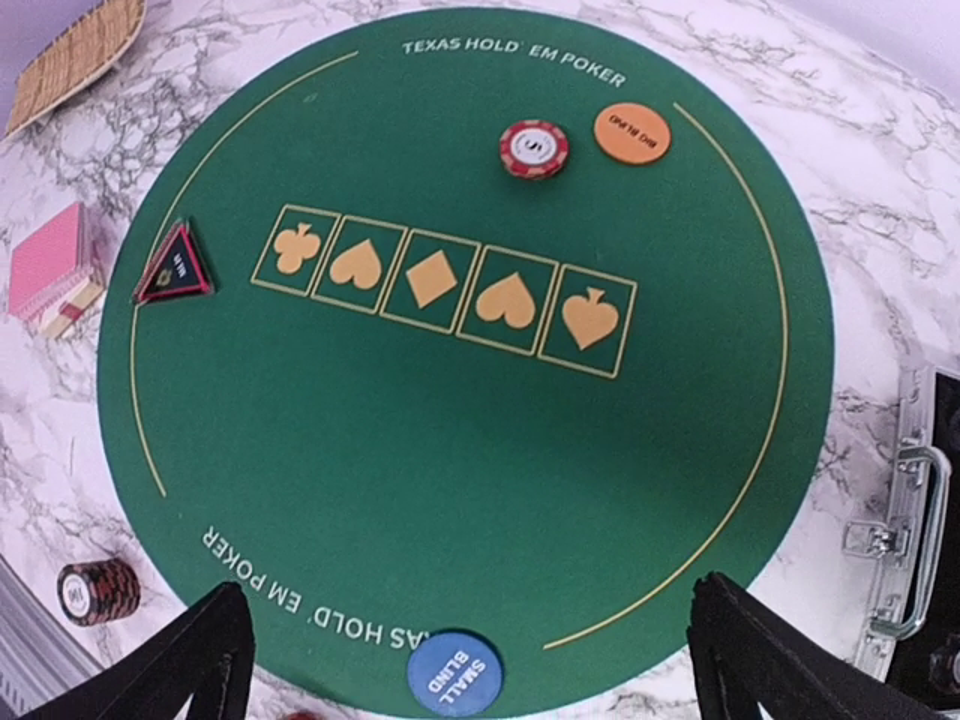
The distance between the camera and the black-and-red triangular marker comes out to 31 cm.
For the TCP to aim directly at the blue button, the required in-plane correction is 1 cm left and 16 cm down.
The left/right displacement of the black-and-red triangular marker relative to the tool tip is 20 cm left.
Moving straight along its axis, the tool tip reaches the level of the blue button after 8 cm.
